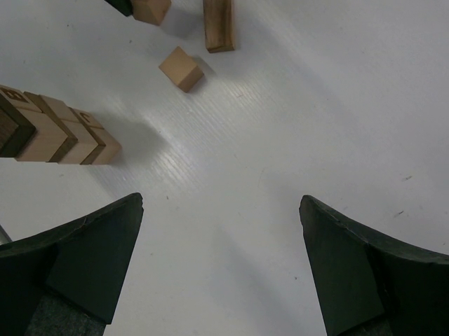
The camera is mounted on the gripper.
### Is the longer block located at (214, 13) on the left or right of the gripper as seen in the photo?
Left

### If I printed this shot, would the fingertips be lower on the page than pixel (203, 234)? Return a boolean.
False

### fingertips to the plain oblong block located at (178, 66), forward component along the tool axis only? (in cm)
17.2 centimetres

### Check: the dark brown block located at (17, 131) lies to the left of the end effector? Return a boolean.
True

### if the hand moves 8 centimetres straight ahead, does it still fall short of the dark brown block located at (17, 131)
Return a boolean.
False

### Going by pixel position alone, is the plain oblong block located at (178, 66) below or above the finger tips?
Above

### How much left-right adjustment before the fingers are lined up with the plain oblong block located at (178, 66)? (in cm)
4.8 centimetres to the left

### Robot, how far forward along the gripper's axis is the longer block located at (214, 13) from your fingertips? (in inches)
8.8 inches

